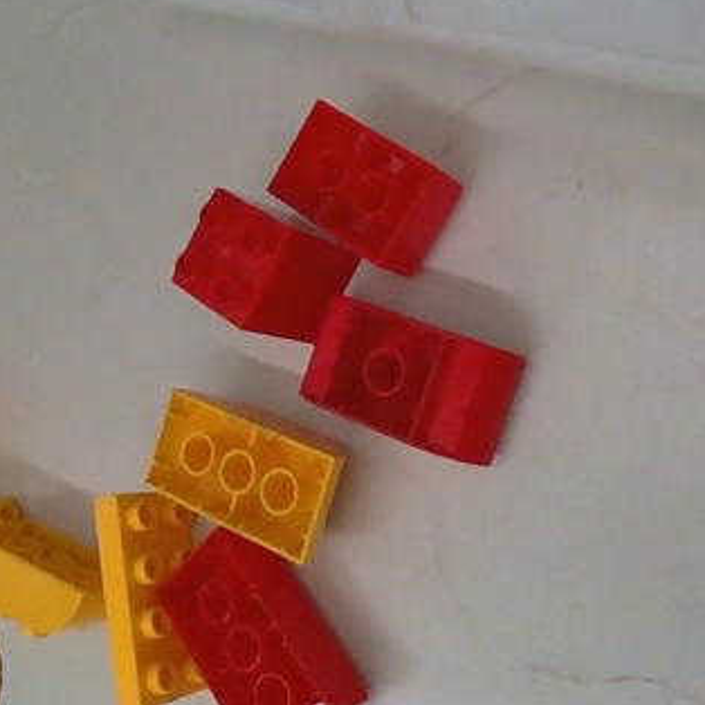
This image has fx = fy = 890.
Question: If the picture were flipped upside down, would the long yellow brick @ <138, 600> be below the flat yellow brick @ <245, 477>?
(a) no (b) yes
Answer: (a)

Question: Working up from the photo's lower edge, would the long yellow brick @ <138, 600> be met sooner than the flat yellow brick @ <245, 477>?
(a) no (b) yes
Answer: (b)

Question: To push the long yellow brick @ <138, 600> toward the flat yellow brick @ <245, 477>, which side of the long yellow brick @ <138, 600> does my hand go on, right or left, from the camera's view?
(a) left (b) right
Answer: (a)

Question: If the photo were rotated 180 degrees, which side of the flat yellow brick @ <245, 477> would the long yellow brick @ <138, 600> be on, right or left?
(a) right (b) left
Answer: (a)

